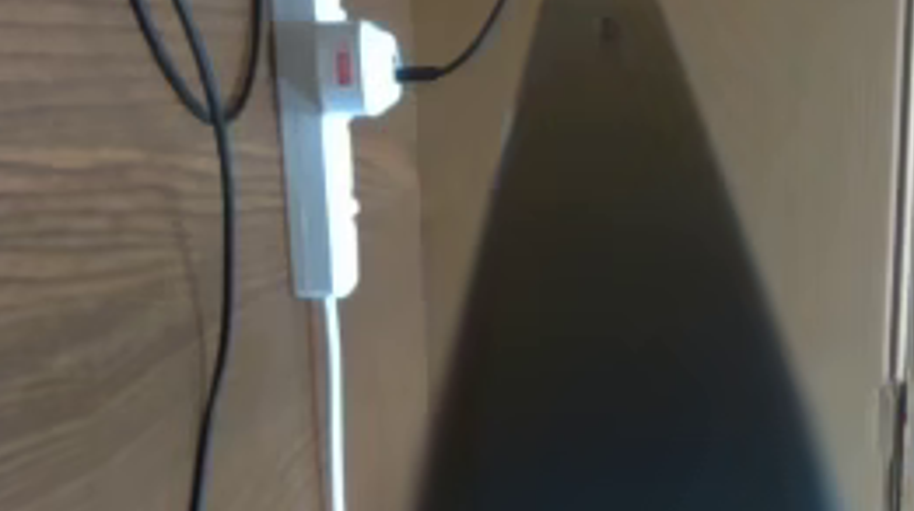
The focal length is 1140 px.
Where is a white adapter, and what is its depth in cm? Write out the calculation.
Pixel: (337, 57)
Endpoints: (281, 107), (396, 97)
Apparent span = sqrt((396 - 281)^2 + (107 - 97)^2) = 115 px
Actual span ≈ 6.1 cm
Distance from the camera = focal length * actual span / apparent span = 1140 * 6.1 / 115 = 60.5 cm
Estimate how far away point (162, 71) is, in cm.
45.9
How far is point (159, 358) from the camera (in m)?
0.458
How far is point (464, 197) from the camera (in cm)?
103.1
